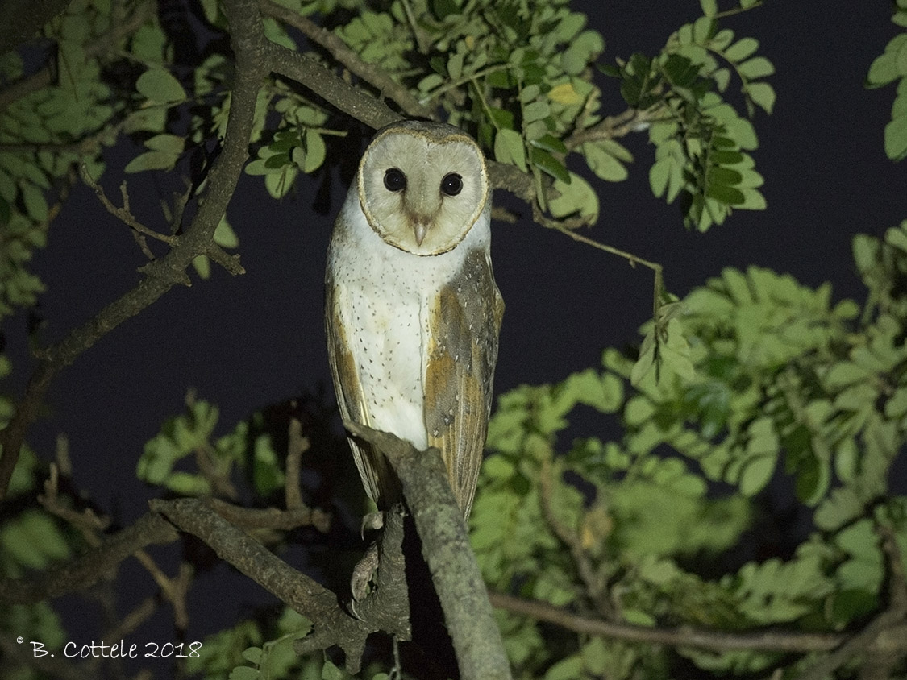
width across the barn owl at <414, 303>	14 cm
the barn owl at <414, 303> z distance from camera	98 cm
